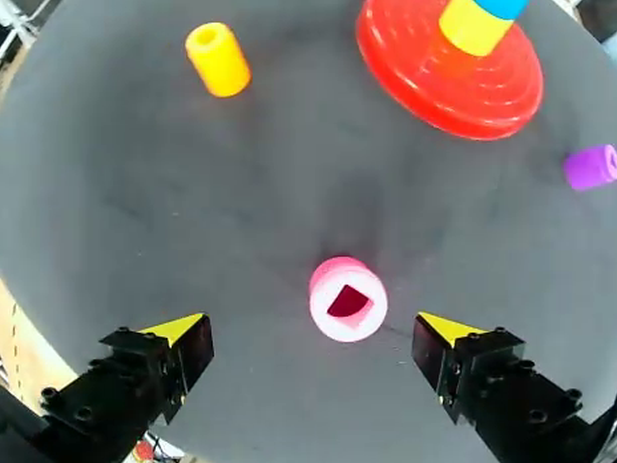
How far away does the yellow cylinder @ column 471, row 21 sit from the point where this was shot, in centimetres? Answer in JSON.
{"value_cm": 12.7}

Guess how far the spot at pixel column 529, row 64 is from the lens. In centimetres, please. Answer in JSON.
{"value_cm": 15.2}

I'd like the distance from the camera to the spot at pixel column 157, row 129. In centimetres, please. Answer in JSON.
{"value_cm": 18.5}

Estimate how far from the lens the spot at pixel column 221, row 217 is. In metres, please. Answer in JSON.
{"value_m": 0.181}

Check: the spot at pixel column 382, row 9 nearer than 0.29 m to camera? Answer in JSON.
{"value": true}

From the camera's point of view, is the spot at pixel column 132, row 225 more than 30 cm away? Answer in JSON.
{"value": false}

